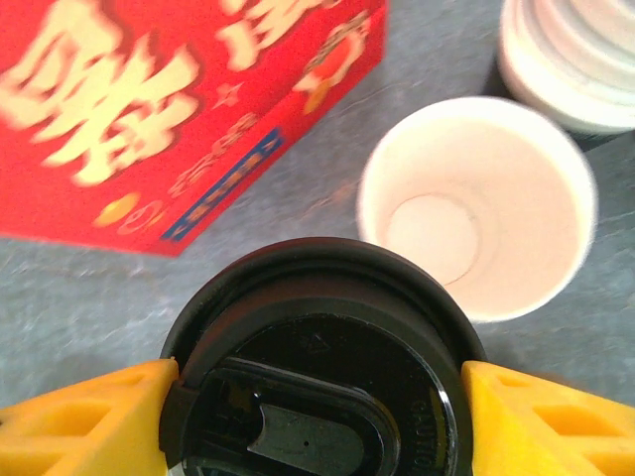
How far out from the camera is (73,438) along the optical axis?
0.197 ft

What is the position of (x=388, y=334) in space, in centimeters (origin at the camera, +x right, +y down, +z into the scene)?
(1.4, 2.1, 8.2)

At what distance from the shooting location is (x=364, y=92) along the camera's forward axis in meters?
0.277

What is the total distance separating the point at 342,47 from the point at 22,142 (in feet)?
0.549

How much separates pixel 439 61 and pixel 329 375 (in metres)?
0.257

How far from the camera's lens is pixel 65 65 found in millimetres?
112

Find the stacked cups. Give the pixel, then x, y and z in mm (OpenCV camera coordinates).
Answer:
(575, 51), at (88, -63, 132)

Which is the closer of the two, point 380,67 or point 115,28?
point 115,28

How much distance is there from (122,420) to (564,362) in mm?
254

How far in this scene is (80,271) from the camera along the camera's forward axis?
0.284m

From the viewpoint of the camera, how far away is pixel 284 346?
8.4 cm

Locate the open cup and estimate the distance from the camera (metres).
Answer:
(476, 208), 0.244 metres

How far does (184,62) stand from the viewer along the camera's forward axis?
14.4 centimetres

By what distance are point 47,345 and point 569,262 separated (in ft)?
1.078

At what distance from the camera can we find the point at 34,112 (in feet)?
0.379

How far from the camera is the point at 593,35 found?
0.405 ft

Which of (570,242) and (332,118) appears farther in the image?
(332,118)

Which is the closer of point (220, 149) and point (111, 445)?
point (111, 445)

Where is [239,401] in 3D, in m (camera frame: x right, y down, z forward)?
(-0.018, 0.036, 0.084)

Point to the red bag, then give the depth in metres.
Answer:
(150, 99), 0.145 metres
